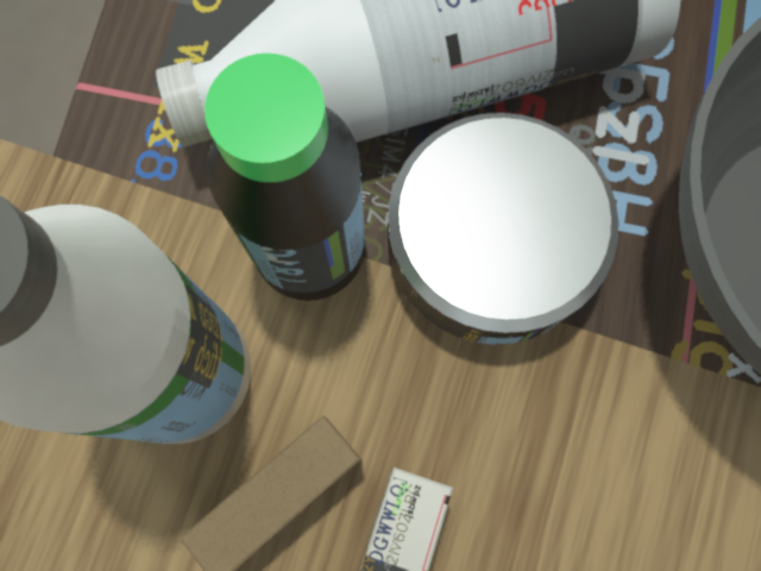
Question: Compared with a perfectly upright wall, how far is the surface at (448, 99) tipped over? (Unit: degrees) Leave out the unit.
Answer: 11

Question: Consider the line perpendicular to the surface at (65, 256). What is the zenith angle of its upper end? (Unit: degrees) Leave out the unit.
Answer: 65

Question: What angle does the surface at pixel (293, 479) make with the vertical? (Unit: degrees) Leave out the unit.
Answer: 90

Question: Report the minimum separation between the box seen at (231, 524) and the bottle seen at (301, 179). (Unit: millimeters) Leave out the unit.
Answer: 47

